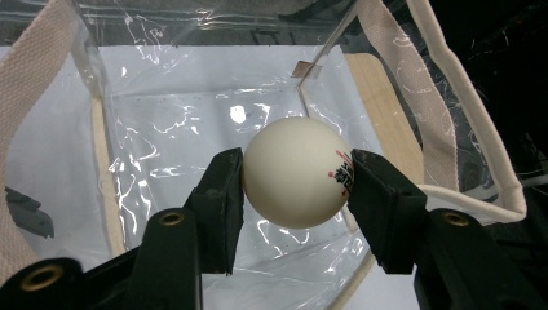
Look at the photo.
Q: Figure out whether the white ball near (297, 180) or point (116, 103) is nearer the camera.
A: The white ball near (297, 180).
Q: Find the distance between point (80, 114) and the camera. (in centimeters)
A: 27.7 centimeters.
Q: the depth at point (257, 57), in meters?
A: 0.374 meters.
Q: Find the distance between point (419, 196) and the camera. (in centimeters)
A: 6.8 centimeters.
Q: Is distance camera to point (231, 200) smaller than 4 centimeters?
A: No.
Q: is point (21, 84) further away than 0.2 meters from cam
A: No.
